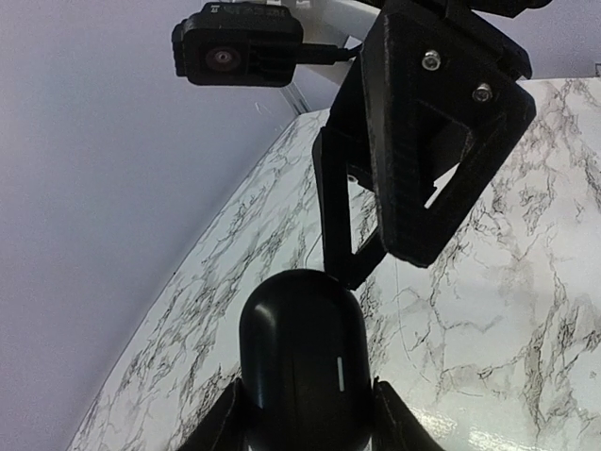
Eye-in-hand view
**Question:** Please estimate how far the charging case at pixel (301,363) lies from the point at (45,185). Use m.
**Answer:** 0.608 m

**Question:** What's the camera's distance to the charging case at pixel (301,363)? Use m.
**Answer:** 0.081 m

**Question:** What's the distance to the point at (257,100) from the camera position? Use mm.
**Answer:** 762 mm

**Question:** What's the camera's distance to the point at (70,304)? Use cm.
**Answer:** 49.3 cm

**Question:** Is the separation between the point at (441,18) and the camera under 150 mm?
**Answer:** yes

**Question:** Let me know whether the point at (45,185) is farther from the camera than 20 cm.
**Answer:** yes

